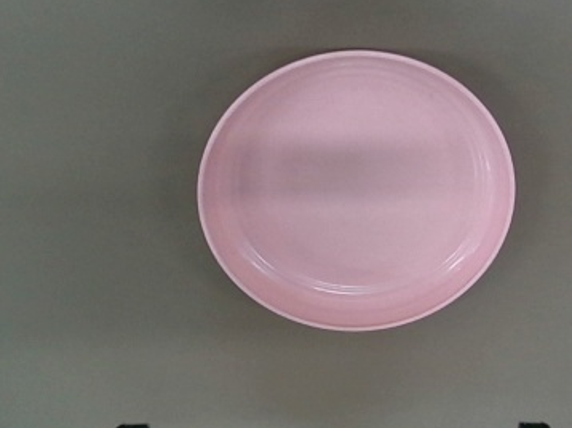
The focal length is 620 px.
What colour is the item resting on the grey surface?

Pink

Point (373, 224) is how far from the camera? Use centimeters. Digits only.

42.1

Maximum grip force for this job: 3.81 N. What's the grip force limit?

3.81 N

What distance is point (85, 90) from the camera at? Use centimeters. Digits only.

39.0

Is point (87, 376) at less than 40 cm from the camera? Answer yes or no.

no

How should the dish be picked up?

Grip it gently by the rim and keep it level.

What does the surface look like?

Plain, smooth and grey

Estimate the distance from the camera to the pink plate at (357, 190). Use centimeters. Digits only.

40.9

